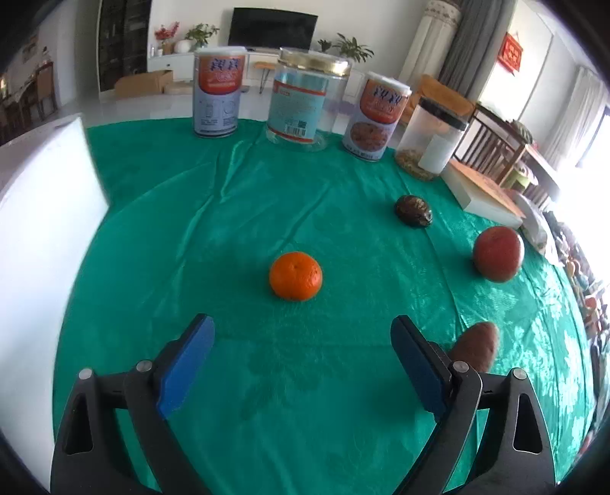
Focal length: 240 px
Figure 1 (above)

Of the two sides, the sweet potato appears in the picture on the right.
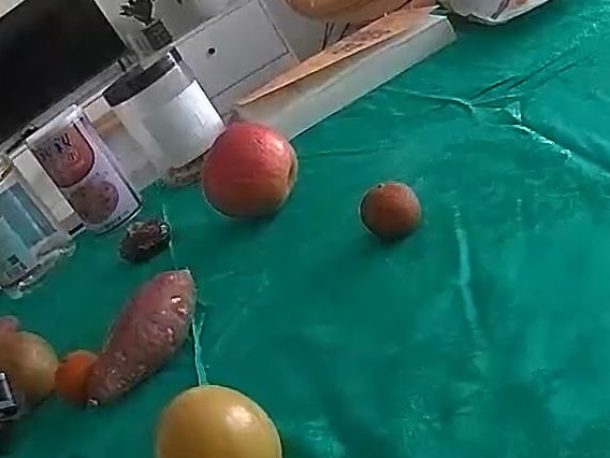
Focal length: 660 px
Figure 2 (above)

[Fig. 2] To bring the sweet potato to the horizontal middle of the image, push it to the right.
